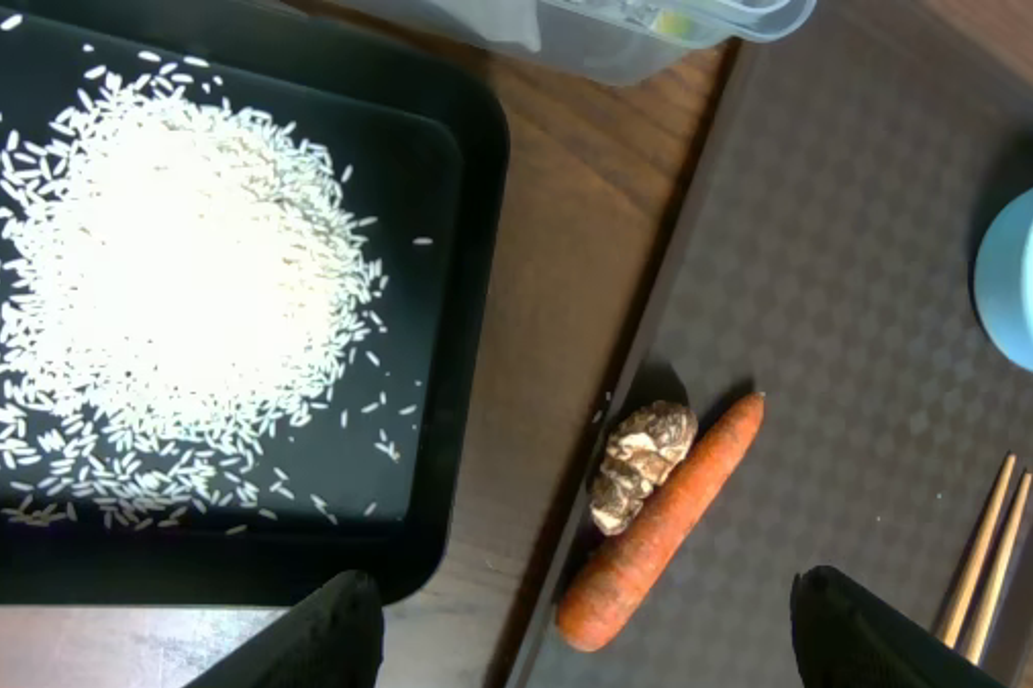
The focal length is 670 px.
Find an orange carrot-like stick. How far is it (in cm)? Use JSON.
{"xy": [609, 591], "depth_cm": 26.8}
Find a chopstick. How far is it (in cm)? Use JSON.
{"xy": [962, 595], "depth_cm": 36.8}
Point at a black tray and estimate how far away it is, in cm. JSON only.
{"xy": [382, 103], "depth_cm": 24.4}
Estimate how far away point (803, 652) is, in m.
0.093
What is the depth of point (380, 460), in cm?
26.0
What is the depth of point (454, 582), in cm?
27.8
